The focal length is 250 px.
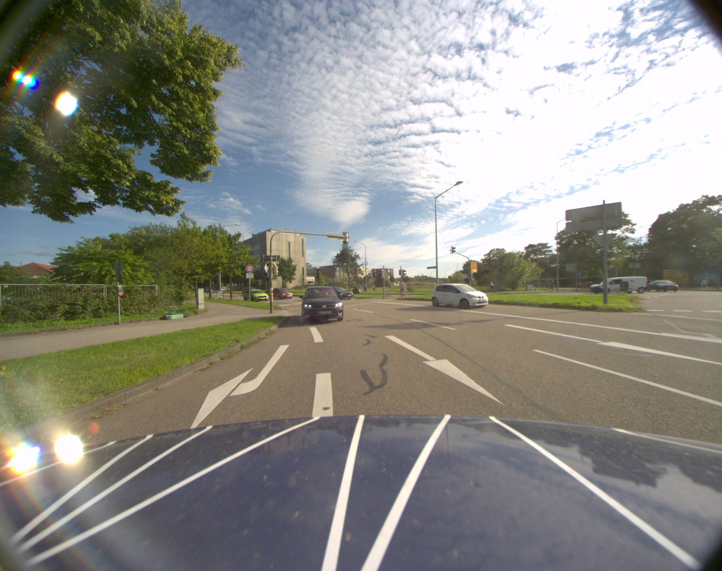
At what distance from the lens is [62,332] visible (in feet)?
30.8

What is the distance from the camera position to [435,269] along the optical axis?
2428 cm

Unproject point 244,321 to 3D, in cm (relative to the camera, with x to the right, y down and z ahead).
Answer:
(-610, 169, 1313)

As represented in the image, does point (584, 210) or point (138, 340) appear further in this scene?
point (584, 210)

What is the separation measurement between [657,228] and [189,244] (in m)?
77.6

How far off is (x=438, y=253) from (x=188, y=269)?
77.5 ft

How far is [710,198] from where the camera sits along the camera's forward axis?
139 feet

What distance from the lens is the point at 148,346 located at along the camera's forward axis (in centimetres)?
750

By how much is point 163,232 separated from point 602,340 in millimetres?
32544

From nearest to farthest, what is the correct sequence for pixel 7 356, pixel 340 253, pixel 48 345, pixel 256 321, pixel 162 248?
pixel 7 356, pixel 48 345, pixel 256 321, pixel 162 248, pixel 340 253

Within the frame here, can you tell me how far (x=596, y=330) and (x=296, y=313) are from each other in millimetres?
14877

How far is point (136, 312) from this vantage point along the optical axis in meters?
15.9

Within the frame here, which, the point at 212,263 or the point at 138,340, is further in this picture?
the point at 212,263

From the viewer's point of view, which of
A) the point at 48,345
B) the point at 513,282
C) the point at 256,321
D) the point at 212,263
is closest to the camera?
the point at 48,345

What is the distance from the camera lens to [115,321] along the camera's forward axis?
12.5 metres

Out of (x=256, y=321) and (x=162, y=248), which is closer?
(x=256, y=321)

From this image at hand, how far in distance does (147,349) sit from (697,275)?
75.8m

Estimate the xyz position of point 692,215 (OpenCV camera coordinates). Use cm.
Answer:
(5598, -1231, 4302)

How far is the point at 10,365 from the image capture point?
5756mm

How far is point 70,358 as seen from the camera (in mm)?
6294

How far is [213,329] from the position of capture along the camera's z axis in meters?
10.3

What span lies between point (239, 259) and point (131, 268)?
11646 mm

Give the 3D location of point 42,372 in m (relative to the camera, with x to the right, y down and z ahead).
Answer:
(-6.52, 1.71, 5.17)
